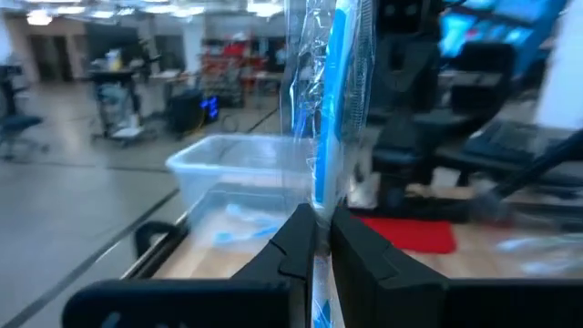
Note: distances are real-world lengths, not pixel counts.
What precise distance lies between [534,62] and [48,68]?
18.940 ft

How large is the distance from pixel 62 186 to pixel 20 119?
4.434 feet

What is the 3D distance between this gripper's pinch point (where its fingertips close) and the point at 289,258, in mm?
44

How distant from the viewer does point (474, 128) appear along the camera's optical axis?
881 mm

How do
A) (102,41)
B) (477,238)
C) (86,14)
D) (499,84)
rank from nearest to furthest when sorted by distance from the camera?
(499,84) < (477,238) < (102,41) < (86,14)

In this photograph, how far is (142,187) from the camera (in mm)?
2759

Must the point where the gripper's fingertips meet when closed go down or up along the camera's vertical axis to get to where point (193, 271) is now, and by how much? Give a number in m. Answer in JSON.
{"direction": "down", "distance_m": 0.131}

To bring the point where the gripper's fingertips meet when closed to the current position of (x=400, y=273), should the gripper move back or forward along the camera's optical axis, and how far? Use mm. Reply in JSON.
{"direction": "back", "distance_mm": 50}

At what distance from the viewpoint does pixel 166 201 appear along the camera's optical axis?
8.212 ft

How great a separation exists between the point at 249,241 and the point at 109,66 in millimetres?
3914

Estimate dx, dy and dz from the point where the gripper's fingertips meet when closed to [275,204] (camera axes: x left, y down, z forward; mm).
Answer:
(36, 35, 311)

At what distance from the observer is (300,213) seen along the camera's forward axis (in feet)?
0.321

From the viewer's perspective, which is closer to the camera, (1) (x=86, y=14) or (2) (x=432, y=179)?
(2) (x=432, y=179)

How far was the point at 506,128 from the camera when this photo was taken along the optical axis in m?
0.867

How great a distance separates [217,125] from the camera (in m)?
4.624

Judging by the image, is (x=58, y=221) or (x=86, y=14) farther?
(x=86, y=14)

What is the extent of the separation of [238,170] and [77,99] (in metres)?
5.449

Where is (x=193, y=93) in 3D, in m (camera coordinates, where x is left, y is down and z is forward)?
(1.456, -1.062, 4.263)

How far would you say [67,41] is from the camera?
14.343 ft

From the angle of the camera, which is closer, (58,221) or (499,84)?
(499,84)

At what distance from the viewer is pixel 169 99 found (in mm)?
3971

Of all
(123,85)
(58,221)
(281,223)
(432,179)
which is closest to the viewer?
(281,223)

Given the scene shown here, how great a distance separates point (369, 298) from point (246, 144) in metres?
0.516

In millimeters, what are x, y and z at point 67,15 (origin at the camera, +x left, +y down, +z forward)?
(3283, -2201, 4236)

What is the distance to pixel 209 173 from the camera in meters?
0.406

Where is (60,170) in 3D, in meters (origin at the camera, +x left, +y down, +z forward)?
(2.493, 0.044, 3.116)

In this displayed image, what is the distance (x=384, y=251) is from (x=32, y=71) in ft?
19.575
